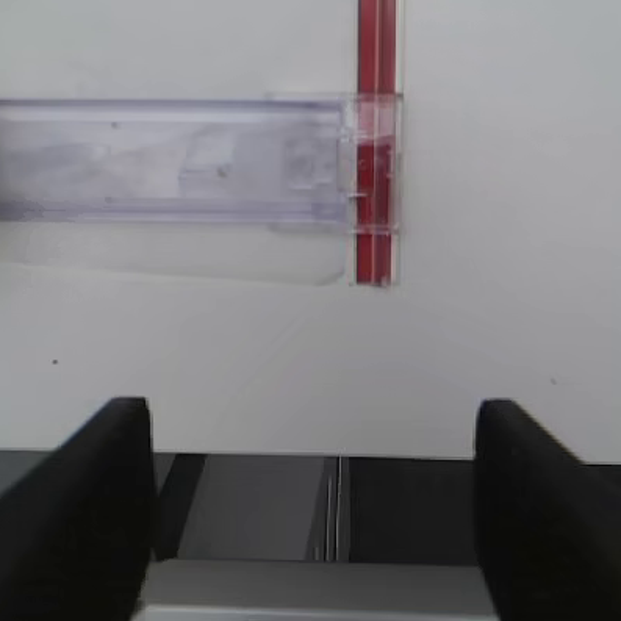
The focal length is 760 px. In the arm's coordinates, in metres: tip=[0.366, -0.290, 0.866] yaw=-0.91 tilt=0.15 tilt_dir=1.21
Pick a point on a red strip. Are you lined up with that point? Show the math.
Red strip: at (368, 202)
Going straight down, the gripper lands at: (341, 274)
Offset right in the image: about 0.007 m
Offset up in the image: about 0.021 m
Image right, in the arm's axes = (cos(yaw), sin(yaw)) = (cos(-0.91), sin(-0.91)) = (0.614, -0.790)
Image up, in the arm's axes = (-sin(yaw), cos(yaw)) = (0.790, 0.614)
Move = offset right * image right + offset up * image up = 0.007 * (0.614, -0.790) + 0.021 * (0.790, 0.614) = (0.021, 0.007) m
New position = tip + move = (0.366, -0.290) + (0.021, 0.007) = (0.387, -0.283) m
Distance to move = sqrt(0.021^2 + 0.007^2) = 0.022 m
Lined up (within 0.02 m)? 0.022 >= 0.02, so no
